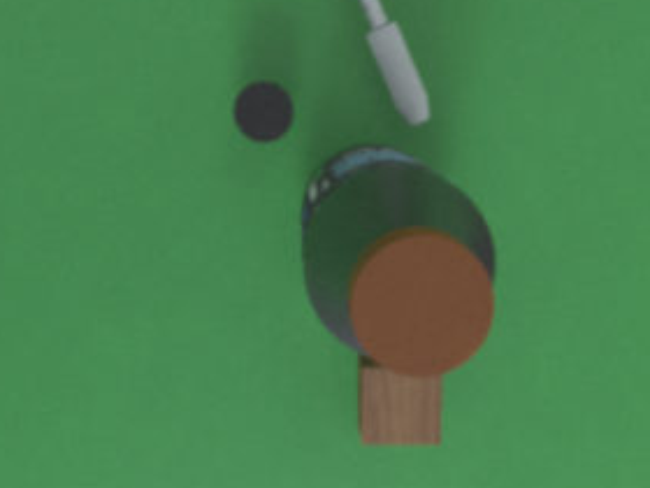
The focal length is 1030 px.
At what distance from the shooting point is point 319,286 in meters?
0.25

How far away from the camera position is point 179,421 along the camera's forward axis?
37.6cm

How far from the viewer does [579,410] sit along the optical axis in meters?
0.38

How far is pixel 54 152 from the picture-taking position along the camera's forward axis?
361 mm

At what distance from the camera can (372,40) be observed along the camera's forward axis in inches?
13.74

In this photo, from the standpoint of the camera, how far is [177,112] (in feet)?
1.18

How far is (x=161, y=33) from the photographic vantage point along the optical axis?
14.00 inches

